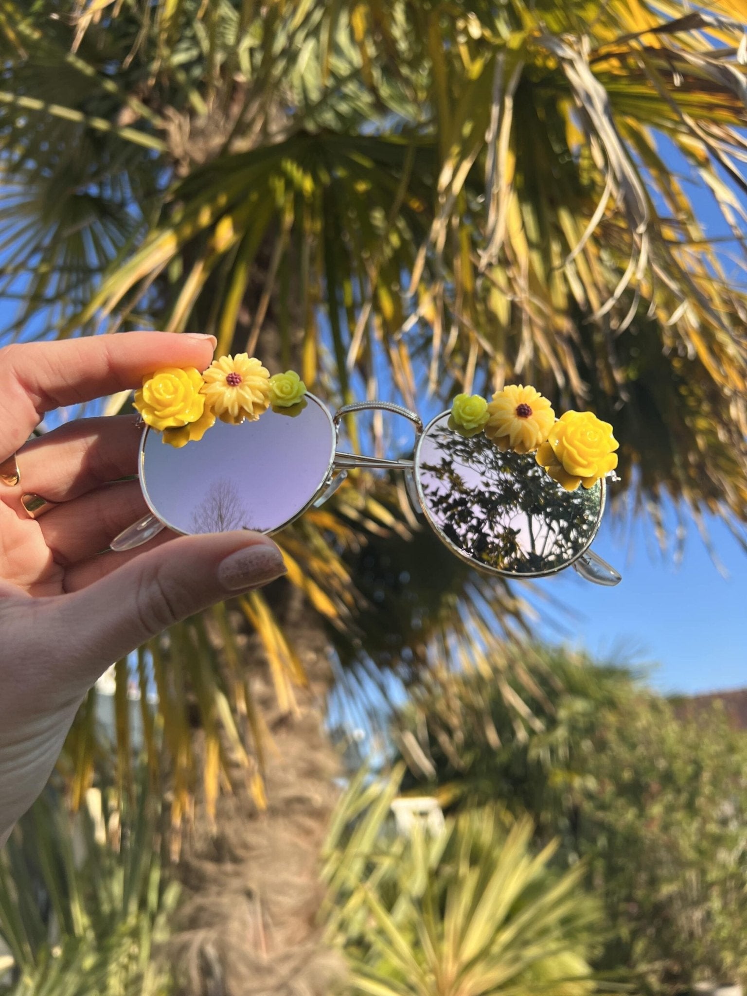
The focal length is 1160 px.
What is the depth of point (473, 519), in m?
0.34
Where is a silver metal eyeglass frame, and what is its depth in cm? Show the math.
Position in the image: (413, 493)
Edge pixels: (138, 465), (600, 521)
Size in the image = √((600 - 138)² + (521 - 465)²) = 465 px
Actual size ≈ 13.1 cm
Distance = focal length · actual size / size in the image = 1160 · 13.1 / 465 = 32.7 cm
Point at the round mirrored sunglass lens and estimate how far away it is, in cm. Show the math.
Position in the image: (240, 472)
Edge pixels: (147, 498), (334, 444)
Size in the image = √((334 - 147)² + (498 - 444)²) = 195 px
Actual size ≈ 5.5 cm
Distance = focal length · actual size / size in the image = 1160 · 5.5 / 195 = 32.7 cm
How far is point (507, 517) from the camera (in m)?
0.34
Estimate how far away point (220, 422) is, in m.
0.33
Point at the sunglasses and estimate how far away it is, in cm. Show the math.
Position in the image: (434, 481)
Edge pixels: (139, 461), (602, 513)
Size in the image = √((602 - 139)² + (513 - 461)²) = 466 px
Actual size ≈ 13.3 cm
Distance = focal length · actual size / size in the image = 1160 · 13.3 / 466 = 33.1 cm
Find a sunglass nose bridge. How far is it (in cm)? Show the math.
Position in the image: (376, 459)
Edge pixels: (337, 450), (422, 427)
Size in the image = √((422 - 337)² + (450 - 427)²) = 88 px
Actual size ≈ 2.5 cm
Distance = focal length · actual size / size in the image = 1160 · 2.5 / 88 = 33.0 cm
